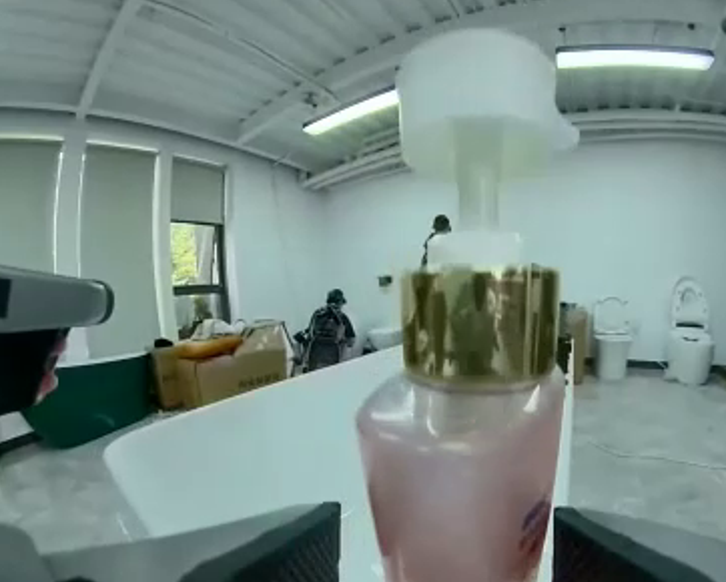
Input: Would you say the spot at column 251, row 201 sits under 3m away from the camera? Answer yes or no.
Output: no
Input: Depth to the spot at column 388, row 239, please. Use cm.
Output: 395.4cm
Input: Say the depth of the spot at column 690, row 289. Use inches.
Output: 70.1in
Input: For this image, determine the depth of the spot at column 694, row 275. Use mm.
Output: 1784mm
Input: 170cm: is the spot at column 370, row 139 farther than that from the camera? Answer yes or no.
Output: yes
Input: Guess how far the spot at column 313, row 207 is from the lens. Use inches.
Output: 175.4in
